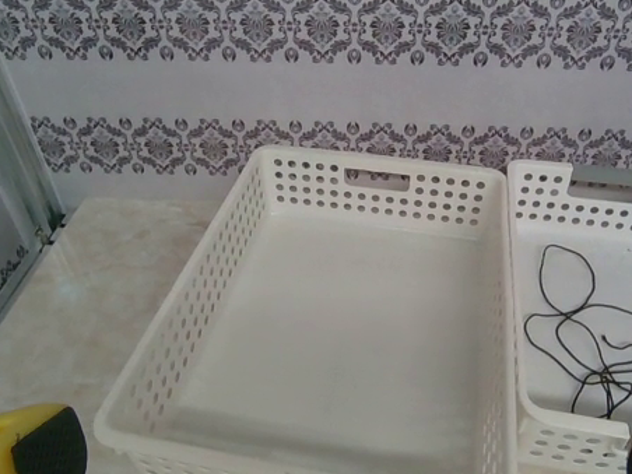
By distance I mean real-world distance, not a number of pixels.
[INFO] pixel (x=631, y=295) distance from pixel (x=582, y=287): 45 millimeters
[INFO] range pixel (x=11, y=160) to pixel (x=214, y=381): 344 millimeters
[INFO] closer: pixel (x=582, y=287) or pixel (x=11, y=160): Pixel (x=582, y=287)
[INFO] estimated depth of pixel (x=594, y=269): 530 millimeters
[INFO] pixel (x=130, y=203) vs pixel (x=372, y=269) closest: Pixel (x=372, y=269)
